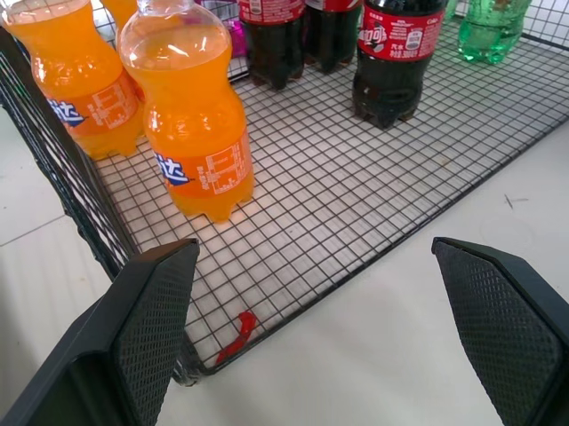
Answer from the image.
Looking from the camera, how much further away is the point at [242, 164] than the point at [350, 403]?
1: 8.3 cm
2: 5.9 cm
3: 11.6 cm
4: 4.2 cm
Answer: 2
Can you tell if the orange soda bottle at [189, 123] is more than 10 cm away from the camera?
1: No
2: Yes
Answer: 2
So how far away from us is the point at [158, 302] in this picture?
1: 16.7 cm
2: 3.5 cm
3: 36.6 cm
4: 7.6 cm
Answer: 4
